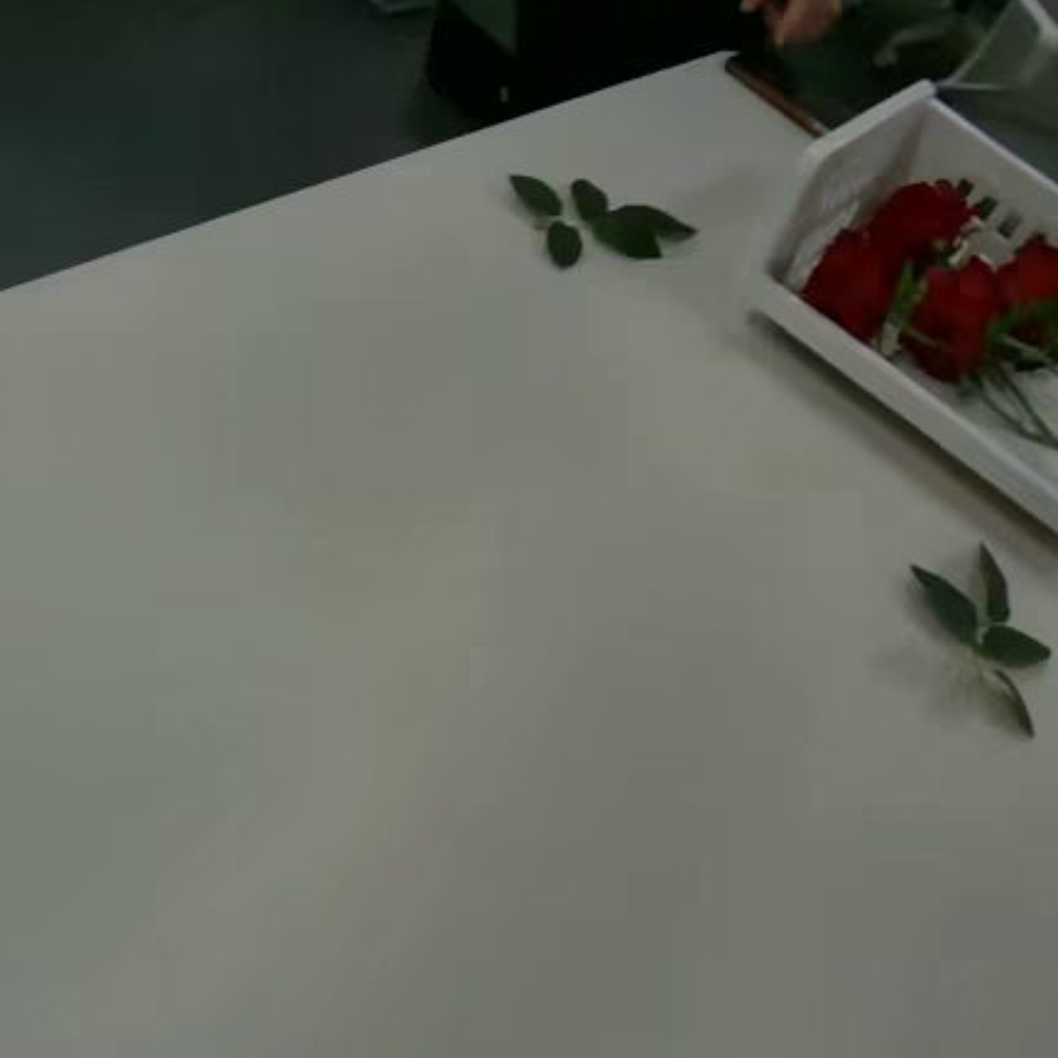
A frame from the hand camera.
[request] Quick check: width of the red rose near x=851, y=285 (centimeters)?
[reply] The red rose near x=851, y=285: about 6 centimeters.
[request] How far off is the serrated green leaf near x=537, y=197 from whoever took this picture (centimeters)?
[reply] The camera is 71 centimeters from the serrated green leaf near x=537, y=197.
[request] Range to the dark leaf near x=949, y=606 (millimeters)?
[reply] Maybe 609 millimeters.
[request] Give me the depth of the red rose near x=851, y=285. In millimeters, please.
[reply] The depth is 678 millimeters.
